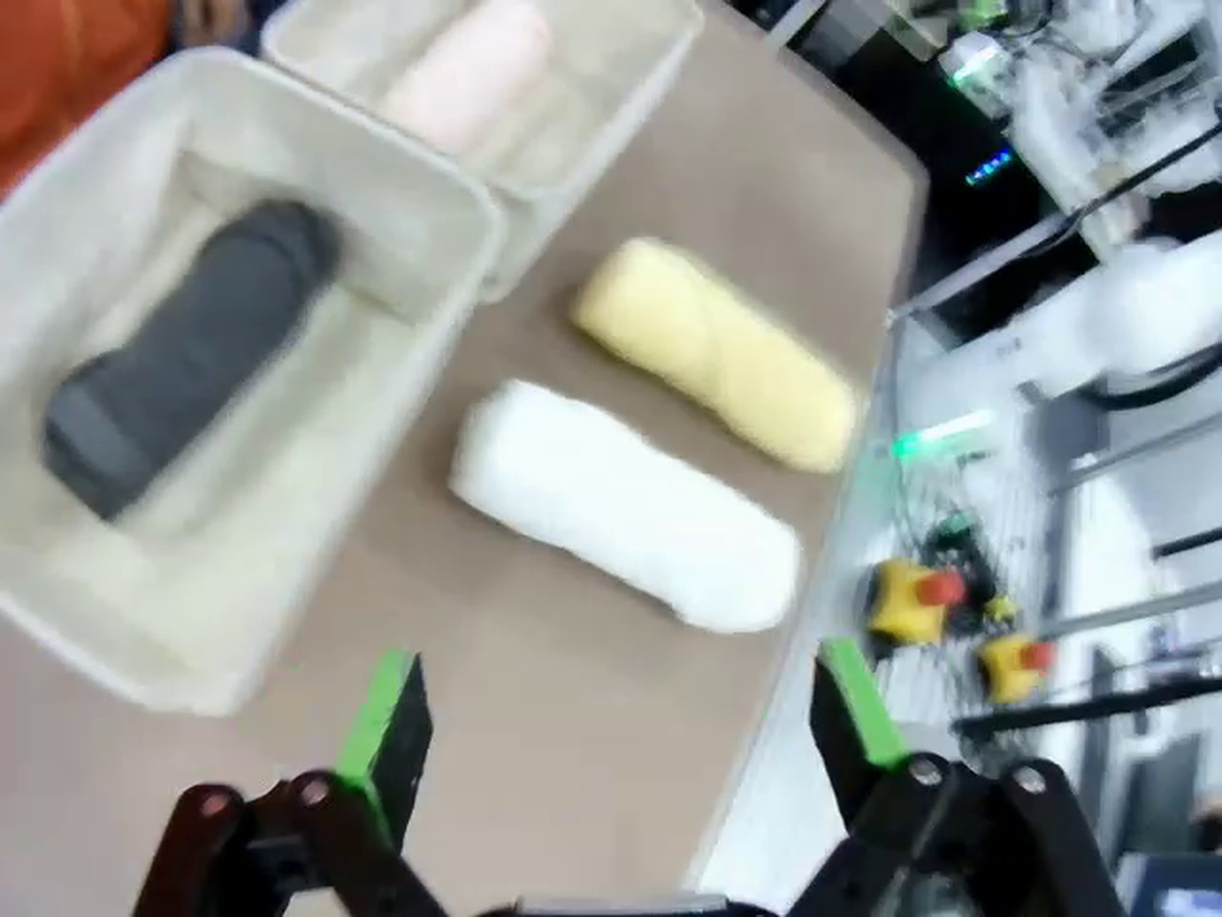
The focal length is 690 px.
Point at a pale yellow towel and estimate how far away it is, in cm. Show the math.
Pixel: (716, 356)
Edges: (693, 402), (756, 306)
Size in the image = sqrt((756 - 693)**2 + (402 - 306)**2) = 115 px
Real size ~ 8.2 cm
Distance from the camera = focal length * real size / size in the image = 690 * 8.2 / 115 = 49.2 cm
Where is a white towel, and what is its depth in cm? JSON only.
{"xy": [623, 505], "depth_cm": 38.3}
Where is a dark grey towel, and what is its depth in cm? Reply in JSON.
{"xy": [189, 356], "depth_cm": 30.1}
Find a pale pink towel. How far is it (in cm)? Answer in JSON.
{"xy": [470, 67], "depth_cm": 42.7}
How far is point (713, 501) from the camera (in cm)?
40.8
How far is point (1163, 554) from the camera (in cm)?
109.4
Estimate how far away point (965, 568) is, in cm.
79.5
